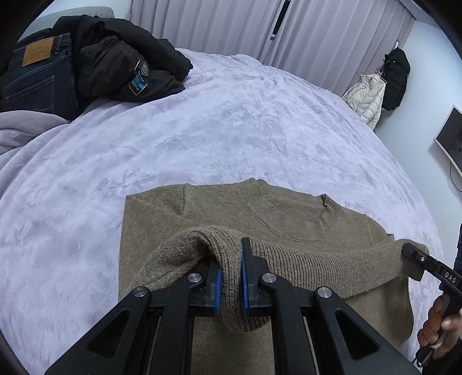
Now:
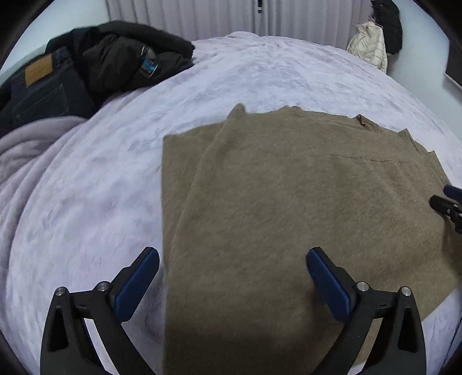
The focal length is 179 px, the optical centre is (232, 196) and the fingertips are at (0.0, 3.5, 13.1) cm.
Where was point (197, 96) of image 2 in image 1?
[172, 141]
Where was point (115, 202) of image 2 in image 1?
[80, 246]
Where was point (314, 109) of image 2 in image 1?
[280, 182]
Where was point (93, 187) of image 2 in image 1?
[62, 220]
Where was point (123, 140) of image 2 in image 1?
[94, 173]
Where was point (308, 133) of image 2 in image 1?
[263, 217]
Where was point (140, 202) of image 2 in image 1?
[101, 255]
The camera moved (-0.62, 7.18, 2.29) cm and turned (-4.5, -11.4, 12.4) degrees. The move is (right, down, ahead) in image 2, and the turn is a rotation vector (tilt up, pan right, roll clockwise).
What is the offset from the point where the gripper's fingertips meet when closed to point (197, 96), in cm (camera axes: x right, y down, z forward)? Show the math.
Match in image 1: (172, 141)
Lens distortion: too large to triangulate
Depth ≈ 27.1 cm
Right of the camera ≈ -6.0 cm
Down from the camera ≈ -17.4 cm
From the fingertips = (right, down, depth) - fingertips = (-6.0, -17.4, 27.1) - (0.0, 3.5, 13.1) = (-6.0, -20.9, 14.0) cm
Between the fingers? no
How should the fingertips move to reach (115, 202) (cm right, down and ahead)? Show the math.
Match in image 1: (80, 246)
Lens distortion: too large to triangulate
Depth ≈ 15.6 cm
Right of the camera ≈ -12.1 cm
Down from the camera ≈ 0.5 cm
From the fingertips = (right, down, depth) - fingertips = (-12.1, 0.5, 15.6) - (0.0, 3.5, 13.1) = (-12.1, -3.0, 2.5) cm
Between the fingers? no
